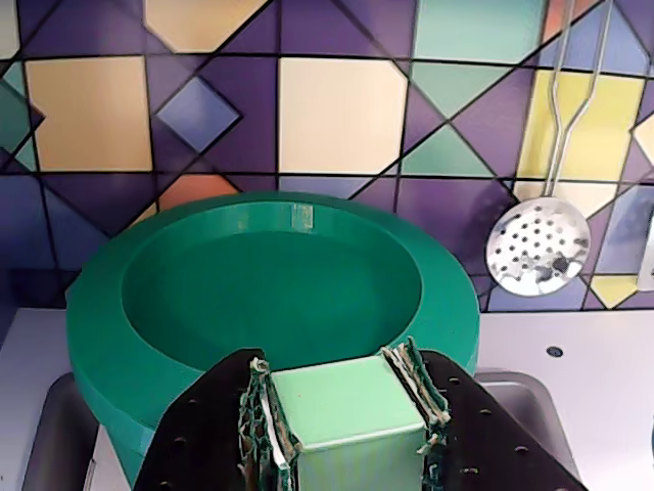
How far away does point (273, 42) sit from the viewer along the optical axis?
310 mm

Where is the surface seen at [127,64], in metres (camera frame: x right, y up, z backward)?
(-0.107, 0.085, -0.313)

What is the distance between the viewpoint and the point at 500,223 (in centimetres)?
35.2

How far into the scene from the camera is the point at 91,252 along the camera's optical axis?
1.202ft

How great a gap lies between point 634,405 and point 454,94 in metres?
0.191

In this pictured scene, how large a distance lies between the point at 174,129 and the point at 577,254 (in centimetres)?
22.2

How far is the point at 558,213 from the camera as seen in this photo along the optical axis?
13.80 inches

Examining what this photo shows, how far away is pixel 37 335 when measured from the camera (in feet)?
1.205

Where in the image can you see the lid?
(277, 281)

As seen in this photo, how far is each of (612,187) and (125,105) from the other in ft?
0.862

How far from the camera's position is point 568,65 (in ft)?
1.066

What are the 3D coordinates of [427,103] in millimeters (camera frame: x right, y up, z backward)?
(38, 69, -331)

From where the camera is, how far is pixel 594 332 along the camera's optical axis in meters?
0.400

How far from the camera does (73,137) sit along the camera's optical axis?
13.06 inches

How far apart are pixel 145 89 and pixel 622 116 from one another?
243 millimetres
